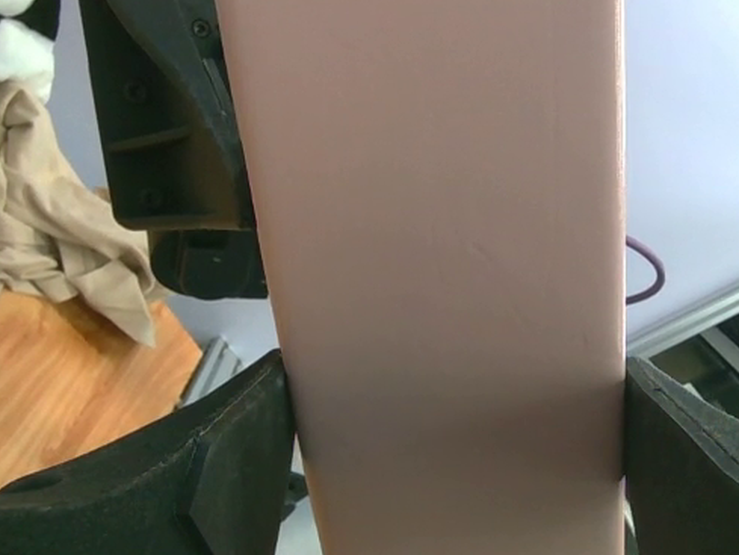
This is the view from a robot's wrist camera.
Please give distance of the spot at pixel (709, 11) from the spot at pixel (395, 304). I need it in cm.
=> 82.7
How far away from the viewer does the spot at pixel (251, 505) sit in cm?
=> 10.2
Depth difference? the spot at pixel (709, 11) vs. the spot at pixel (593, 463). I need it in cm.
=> 62.8
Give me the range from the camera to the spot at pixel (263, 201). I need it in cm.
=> 11.7
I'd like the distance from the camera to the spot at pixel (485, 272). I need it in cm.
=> 11.4
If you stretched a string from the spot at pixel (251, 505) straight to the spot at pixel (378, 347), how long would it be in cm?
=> 3.5
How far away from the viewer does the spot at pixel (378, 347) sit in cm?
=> 12.1
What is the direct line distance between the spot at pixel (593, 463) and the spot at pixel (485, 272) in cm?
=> 4.4
